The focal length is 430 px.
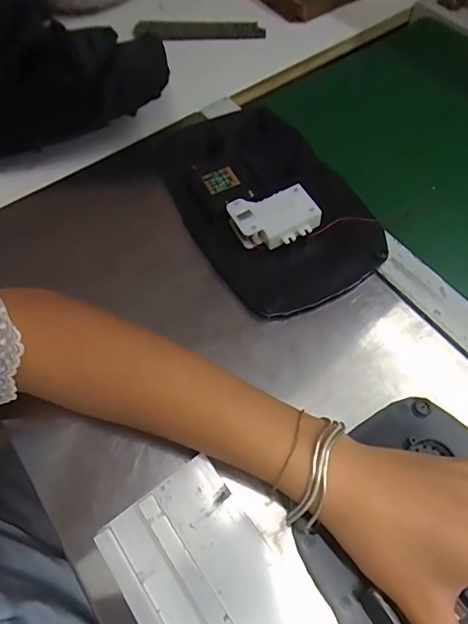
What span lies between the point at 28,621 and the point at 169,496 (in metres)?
0.182

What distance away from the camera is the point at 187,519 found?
0.810 ft

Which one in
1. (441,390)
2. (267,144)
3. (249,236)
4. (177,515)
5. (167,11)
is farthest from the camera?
(167,11)

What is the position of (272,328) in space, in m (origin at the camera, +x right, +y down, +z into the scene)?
(0.030, 0.013, 0.338)

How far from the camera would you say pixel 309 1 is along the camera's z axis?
21.56 inches

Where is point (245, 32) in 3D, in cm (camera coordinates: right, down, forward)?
(1.3, -34.0, 52.6)

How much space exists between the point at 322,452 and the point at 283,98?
17.15 inches

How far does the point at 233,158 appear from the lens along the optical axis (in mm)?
414

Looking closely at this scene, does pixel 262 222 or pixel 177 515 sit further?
pixel 262 222

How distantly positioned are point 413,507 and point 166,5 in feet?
2.092

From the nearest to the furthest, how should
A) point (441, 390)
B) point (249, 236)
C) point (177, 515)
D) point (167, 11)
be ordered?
point (177, 515) → point (441, 390) → point (249, 236) → point (167, 11)

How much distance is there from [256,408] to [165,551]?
93 mm

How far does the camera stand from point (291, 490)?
0.728 feet

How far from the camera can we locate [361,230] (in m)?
0.364

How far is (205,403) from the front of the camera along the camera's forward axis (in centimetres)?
23.9

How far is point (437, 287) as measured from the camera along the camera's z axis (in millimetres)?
348

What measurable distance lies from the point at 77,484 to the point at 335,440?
9.65 inches

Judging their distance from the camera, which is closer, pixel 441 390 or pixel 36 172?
pixel 441 390

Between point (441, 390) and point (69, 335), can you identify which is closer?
point (69, 335)

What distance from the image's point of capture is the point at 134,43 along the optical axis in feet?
1.488

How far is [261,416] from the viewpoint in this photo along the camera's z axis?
23.7 centimetres

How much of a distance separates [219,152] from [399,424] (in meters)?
0.286

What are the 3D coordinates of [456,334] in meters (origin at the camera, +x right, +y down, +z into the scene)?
(0.169, 0.017, 0.328)
